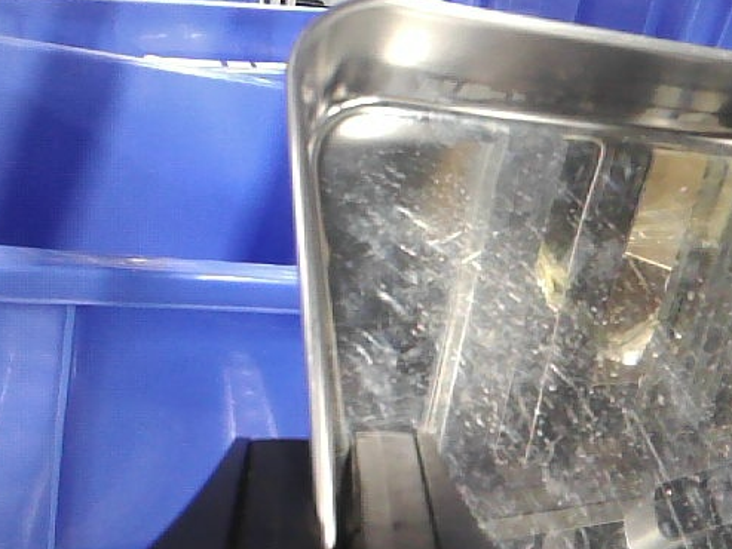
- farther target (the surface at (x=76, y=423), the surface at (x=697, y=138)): the surface at (x=76, y=423)
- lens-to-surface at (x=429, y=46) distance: 220 mm
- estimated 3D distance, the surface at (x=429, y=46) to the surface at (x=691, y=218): 103 mm
